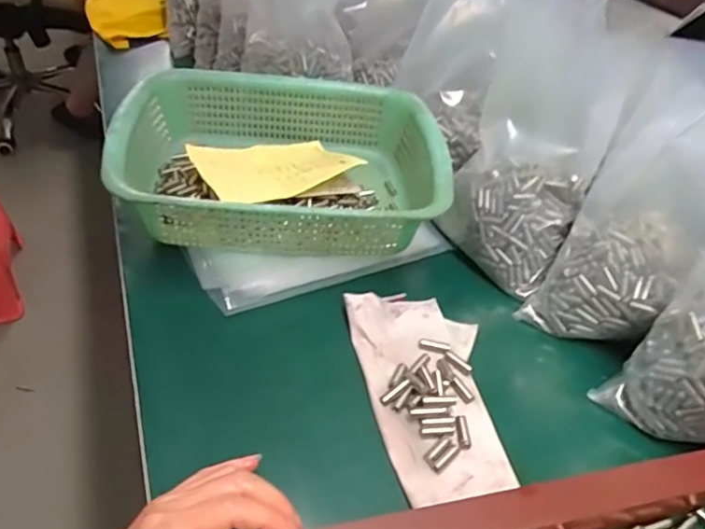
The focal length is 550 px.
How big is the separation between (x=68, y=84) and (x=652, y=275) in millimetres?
1982

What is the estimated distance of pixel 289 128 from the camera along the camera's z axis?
2.034 feet

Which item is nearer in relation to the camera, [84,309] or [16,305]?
[16,305]

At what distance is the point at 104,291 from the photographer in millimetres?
1746

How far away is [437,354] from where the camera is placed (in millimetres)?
447

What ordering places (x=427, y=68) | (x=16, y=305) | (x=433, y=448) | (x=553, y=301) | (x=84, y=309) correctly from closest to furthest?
(x=433, y=448)
(x=553, y=301)
(x=427, y=68)
(x=16, y=305)
(x=84, y=309)

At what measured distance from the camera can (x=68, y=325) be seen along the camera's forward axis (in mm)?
1765

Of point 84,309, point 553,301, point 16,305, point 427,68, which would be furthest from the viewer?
point 84,309

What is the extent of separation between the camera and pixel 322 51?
1.977 feet

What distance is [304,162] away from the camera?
58.4 centimetres

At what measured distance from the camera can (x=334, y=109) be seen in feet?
1.991

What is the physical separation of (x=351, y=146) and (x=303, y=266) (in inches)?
7.73

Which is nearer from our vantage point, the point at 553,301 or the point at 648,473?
the point at 648,473

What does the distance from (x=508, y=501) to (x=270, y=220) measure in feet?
0.914

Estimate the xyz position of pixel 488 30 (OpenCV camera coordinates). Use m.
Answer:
(0.142, -0.244, 0.588)

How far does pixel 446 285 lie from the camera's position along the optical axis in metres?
0.527

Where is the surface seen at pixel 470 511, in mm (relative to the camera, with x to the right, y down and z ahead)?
(68, 143, 310)

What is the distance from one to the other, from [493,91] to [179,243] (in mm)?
306

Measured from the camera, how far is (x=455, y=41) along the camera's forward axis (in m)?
0.584

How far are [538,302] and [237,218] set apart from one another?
0.275m

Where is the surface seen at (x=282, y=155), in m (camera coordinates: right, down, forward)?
(-0.074, -0.115, 0.587)

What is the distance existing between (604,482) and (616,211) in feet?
0.824

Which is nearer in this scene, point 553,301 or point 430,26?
point 553,301
